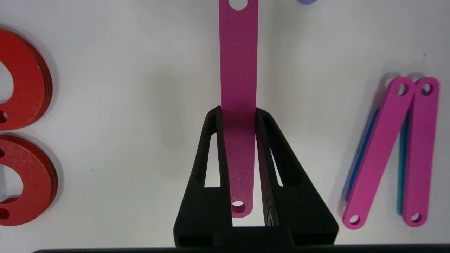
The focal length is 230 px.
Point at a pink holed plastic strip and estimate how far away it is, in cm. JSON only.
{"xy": [238, 21], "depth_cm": 10.5}
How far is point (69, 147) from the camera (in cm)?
17.4
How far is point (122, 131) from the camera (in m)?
0.174
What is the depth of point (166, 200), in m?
0.188
